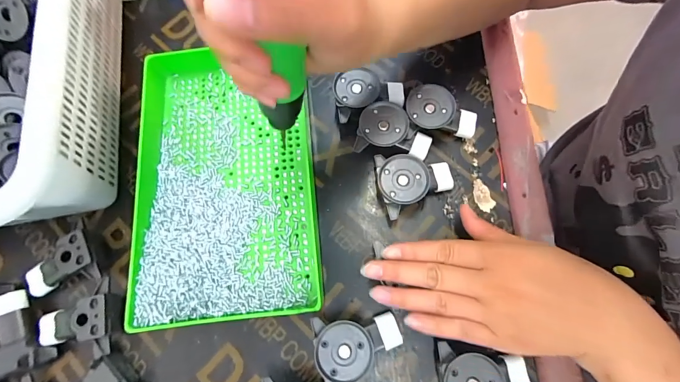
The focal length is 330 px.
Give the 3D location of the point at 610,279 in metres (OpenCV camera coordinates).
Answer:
(0.178, 0.058, 0.208)

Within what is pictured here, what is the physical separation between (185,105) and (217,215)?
0.399ft

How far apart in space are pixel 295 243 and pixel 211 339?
10.6 cm

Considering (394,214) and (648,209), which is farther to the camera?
(394,214)

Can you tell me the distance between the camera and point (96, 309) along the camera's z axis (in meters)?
0.27

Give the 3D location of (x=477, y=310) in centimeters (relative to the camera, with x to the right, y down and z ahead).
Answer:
(9.4, 8.1, 21.8)

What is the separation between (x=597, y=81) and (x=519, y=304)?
1036mm

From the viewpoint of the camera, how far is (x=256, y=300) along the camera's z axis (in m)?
0.27

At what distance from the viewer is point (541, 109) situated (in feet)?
3.22

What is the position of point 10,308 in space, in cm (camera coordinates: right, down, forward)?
(-27.1, 9.7, 27.9)

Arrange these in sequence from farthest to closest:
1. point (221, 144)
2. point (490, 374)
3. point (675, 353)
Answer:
1. point (221, 144)
2. point (490, 374)
3. point (675, 353)

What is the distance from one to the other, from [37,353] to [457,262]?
1.135 feet

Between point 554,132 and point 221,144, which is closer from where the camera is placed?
point 221,144

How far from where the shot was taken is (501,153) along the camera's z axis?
0.30 meters

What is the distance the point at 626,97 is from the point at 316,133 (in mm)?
243

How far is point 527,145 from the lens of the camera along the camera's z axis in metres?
0.29

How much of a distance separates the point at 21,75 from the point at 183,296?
0.793ft

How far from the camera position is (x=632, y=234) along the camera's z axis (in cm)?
21.2

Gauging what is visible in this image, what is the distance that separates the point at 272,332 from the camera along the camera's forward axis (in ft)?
0.90

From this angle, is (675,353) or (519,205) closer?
(675,353)

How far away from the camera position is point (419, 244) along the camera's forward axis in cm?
24.6

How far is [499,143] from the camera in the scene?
301 millimetres

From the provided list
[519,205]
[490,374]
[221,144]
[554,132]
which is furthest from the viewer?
[554,132]
